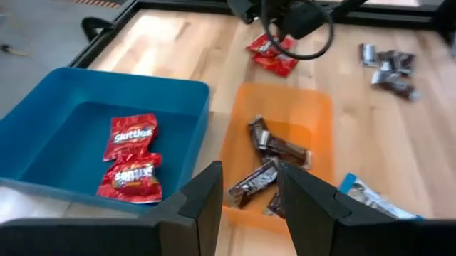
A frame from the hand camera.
(1) Suppose the red candy at (130, 185) gets flicked horizontally so it leaves the picture as soon as possible. Does it go right or left? Return JSON.
Solution: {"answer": "left"}
(2) For the slowest grab of the deep blue rectangular plastic bin at (54, 128), should the gripper parked at the left or right edge of the picture be used? Return JSON.
Solution: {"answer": "right"}
(3) Should a hand pushing the red candy at (130, 185) toward the gripper rest on its left side, camera's view? Return JSON.
Solution: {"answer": "yes"}
